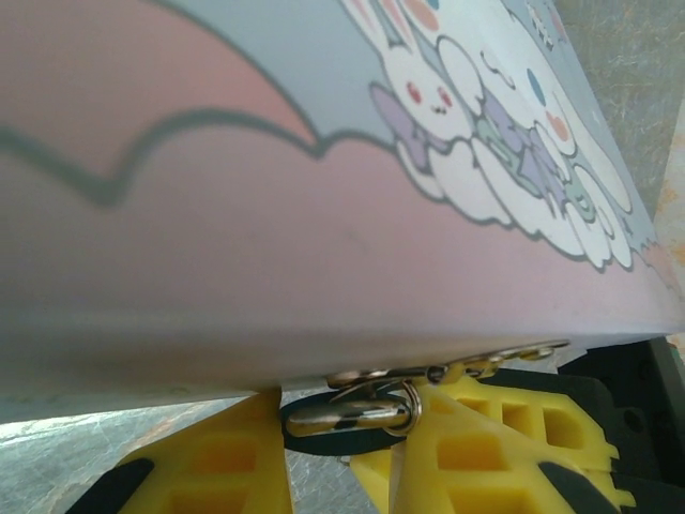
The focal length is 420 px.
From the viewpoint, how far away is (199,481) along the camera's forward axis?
6.0cm

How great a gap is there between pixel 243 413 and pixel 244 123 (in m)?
0.055

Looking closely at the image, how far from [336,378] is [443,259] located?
0.085 ft

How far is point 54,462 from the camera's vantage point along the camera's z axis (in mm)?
140

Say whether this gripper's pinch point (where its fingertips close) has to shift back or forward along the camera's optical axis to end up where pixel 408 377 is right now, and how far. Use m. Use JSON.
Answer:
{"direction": "back", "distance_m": 0.018}

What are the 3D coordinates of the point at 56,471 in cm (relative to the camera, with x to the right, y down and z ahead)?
(-9.5, 7.2, 14.1)

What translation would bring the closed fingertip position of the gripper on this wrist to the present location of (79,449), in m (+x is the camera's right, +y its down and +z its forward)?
(-0.090, 0.031, 0.051)

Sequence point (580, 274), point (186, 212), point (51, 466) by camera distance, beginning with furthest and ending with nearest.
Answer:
point (51, 466), point (580, 274), point (186, 212)

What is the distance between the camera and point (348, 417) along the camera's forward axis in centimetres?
6.8

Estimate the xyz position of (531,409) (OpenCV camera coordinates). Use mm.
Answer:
(55, 43, 118)

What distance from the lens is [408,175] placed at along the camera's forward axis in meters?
0.062

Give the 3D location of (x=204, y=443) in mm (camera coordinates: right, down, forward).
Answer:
(-23, 32, 71)

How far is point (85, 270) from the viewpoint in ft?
0.114

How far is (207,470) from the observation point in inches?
2.78

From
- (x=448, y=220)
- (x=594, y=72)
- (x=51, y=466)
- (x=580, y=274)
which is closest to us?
(x=448, y=220)

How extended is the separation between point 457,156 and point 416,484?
53mm

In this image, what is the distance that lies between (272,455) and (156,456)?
0.018 meters

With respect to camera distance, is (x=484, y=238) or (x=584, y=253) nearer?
(x=484, y=238)

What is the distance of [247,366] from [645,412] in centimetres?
13.0

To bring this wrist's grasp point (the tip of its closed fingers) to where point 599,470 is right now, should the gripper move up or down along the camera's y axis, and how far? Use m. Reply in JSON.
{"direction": "down", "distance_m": 0.021}

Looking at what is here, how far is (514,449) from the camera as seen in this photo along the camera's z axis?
68 millimetres

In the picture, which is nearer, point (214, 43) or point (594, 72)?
point (214, 43)

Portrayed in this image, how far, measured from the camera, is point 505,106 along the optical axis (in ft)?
0.289

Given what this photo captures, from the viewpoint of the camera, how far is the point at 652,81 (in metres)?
0.409

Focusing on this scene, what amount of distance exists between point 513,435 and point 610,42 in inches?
15.14

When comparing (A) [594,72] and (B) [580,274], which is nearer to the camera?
(B) [580,274]

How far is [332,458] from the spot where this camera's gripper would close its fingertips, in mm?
152
